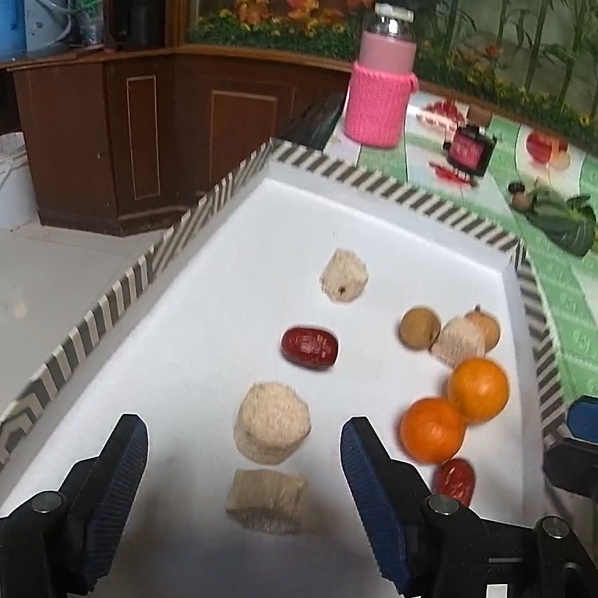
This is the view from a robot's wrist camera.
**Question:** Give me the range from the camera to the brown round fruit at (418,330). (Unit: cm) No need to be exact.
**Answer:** ~21 centimeters.

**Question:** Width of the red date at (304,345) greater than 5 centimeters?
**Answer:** No.

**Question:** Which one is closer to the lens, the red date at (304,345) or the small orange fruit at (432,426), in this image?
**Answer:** The small orange fruit.

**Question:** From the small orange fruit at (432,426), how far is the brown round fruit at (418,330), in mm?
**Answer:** ~65 millimeters.

